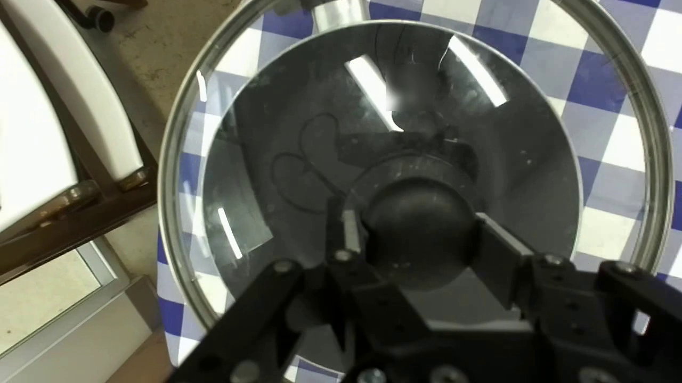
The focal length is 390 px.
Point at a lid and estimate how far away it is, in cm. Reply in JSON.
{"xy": [349, 96], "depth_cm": 18.9}
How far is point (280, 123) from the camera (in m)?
0.194
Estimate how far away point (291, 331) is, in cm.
11.3
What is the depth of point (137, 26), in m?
1.060
